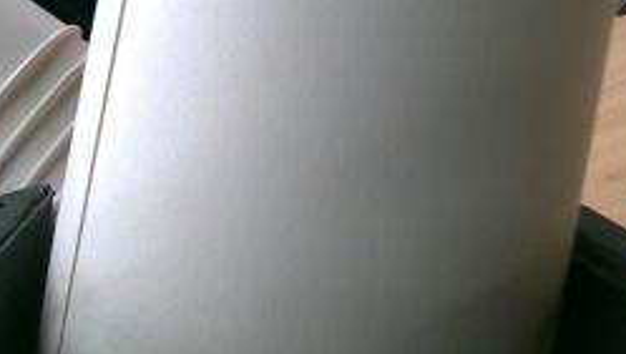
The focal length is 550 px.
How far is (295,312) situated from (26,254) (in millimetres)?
43

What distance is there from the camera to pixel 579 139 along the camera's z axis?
2.96 inches

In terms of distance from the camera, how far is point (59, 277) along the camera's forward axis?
0.070m

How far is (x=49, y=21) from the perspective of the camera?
0.224 m

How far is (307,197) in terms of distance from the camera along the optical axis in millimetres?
61

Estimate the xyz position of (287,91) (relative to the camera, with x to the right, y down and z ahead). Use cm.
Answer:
(-0.3, -0.9, 6.0)

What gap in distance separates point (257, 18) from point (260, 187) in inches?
0.72

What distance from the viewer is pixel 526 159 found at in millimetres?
69

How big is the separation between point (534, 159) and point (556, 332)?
0.102ft

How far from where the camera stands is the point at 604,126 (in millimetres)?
312

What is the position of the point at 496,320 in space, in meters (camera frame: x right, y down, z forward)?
(0.022, 0.018, 0.071)

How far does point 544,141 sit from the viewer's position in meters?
0.070

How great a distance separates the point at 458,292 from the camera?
67 millimetres

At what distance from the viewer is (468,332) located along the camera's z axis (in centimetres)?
6.9

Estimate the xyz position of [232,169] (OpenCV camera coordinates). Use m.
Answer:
(-0.009, -0.001, 0.060)

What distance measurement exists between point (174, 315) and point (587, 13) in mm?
61

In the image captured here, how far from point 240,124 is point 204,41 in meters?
0.010
